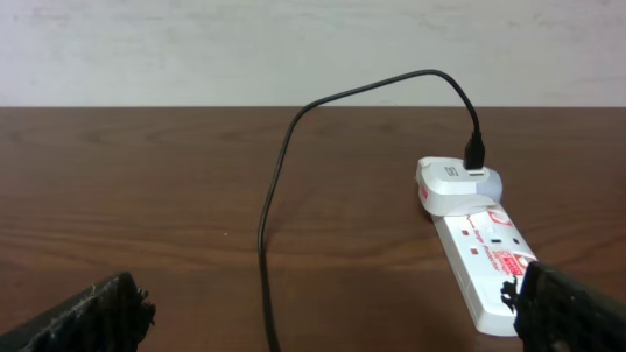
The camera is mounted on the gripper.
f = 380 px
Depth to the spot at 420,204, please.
39.4 cm
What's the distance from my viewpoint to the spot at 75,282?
31.9 cm
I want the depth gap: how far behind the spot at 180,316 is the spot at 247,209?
10.8 cm
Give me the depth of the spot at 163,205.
40.4 cm
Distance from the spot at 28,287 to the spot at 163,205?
13.1 cm
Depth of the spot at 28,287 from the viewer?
31.6 cm
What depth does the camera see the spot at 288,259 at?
33.5 cm
